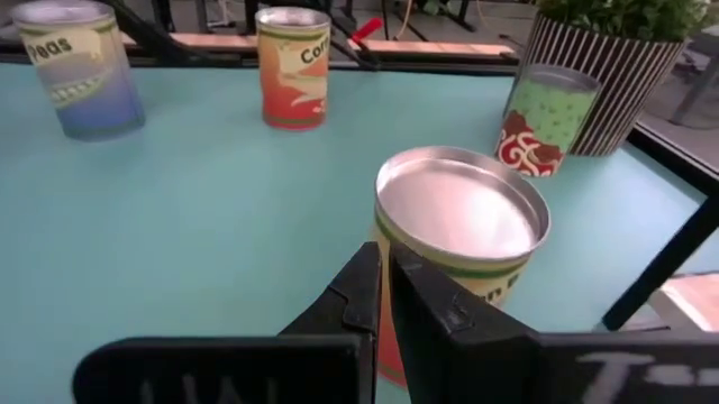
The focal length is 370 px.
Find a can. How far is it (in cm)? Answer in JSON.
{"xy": [293, 27], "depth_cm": 30.9}
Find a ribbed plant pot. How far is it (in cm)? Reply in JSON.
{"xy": [630, 63], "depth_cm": 31.7}
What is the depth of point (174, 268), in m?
0.23
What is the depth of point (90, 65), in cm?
29.0
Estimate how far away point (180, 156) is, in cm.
31.7
